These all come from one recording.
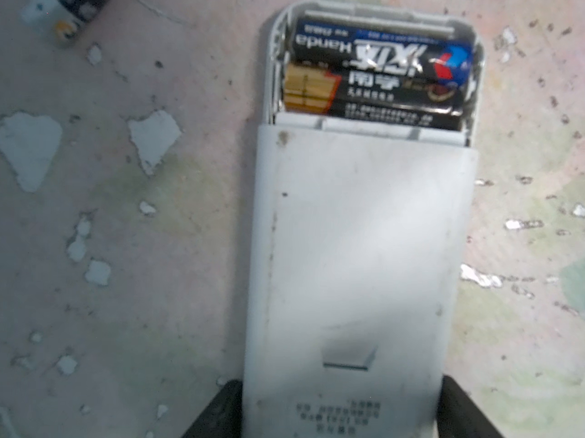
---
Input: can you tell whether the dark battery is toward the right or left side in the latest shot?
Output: right
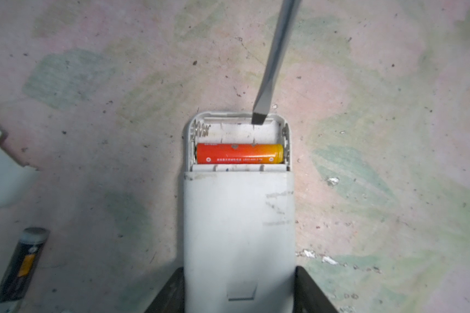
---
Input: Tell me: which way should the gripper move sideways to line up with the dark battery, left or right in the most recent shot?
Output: left
